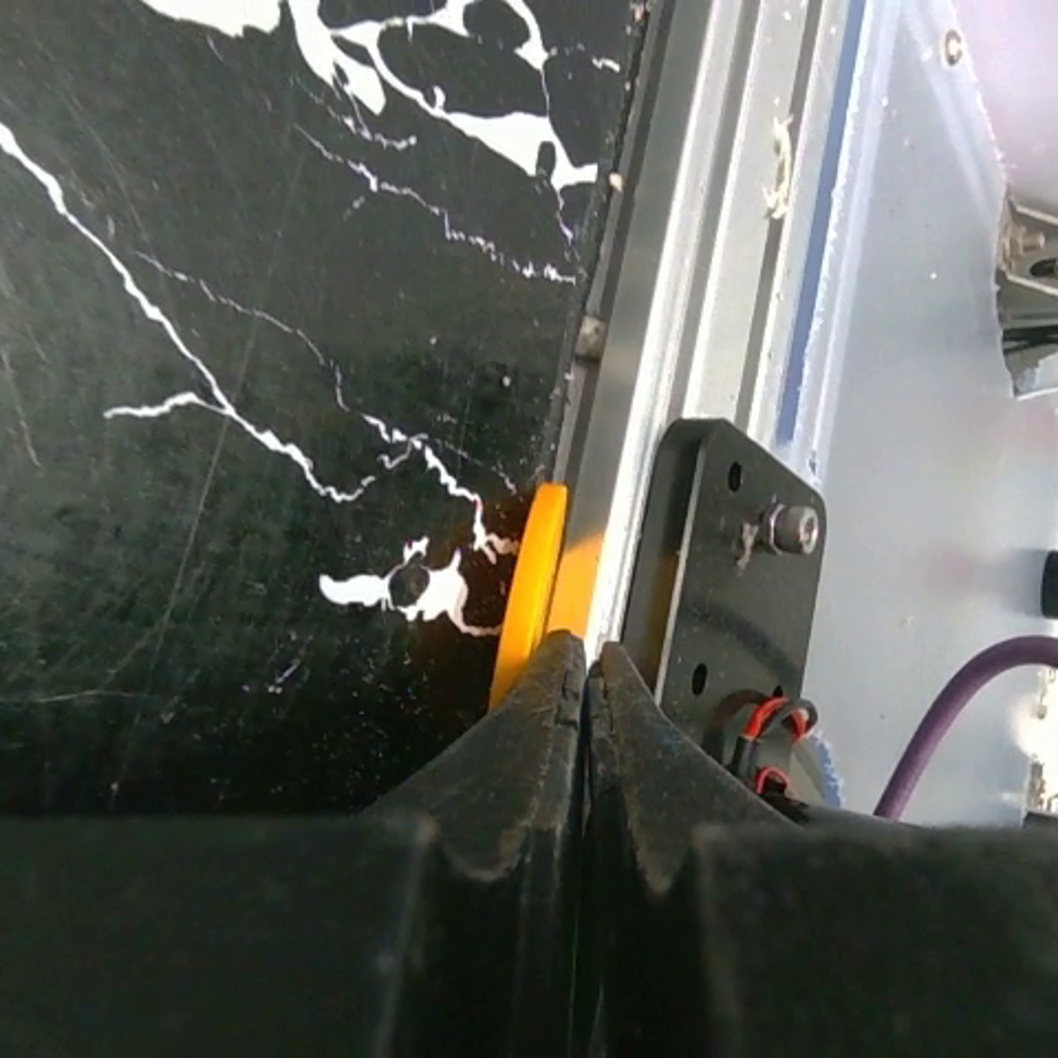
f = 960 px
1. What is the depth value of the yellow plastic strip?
14 cm
